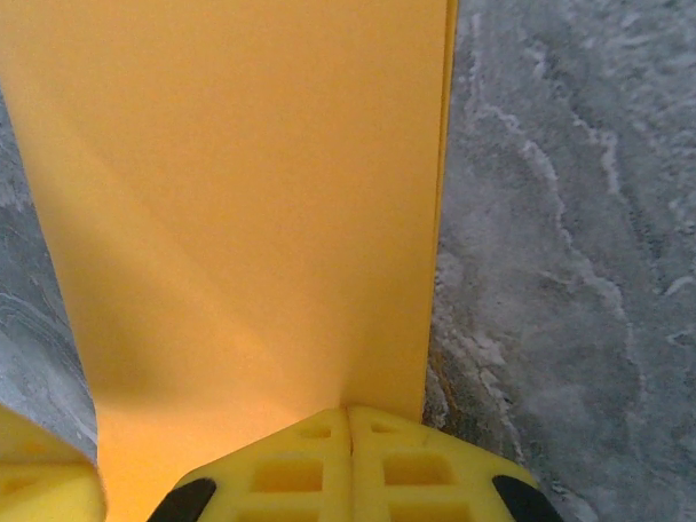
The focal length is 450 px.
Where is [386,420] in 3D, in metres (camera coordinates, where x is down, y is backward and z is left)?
(0.029, -0.082, -0.007)

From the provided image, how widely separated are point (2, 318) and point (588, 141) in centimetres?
17.0

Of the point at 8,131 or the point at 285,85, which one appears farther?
the point at 8,131

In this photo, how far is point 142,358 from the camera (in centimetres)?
11.5

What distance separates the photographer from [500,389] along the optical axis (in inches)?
2.97

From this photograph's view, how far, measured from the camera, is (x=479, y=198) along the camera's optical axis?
0.066 meters

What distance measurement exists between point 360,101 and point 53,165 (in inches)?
3.10

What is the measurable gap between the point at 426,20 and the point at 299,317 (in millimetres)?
55

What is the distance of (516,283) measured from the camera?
0.223 feet

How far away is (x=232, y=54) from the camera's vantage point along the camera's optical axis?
0.073m

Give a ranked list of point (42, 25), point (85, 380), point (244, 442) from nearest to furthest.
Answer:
point (42, 25), point (244, 442), point (85, 380)

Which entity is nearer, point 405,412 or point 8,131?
point 405,412

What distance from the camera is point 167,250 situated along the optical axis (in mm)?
97

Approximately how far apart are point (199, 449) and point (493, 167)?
0.104m

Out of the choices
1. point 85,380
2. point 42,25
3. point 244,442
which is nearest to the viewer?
point 42,25

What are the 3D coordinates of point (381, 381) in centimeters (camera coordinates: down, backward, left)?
(2.3, -8.4, -0.6)

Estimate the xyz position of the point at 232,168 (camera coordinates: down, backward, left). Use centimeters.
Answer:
(-1.7, -8.1, 2.1)

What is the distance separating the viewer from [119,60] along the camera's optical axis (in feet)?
0.276

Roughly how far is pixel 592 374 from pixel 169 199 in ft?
0.272

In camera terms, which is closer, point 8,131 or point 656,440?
point 656,440

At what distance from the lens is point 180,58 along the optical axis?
7.8 cm

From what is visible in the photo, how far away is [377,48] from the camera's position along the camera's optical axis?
0.064 meters

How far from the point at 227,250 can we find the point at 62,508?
0.061 meters
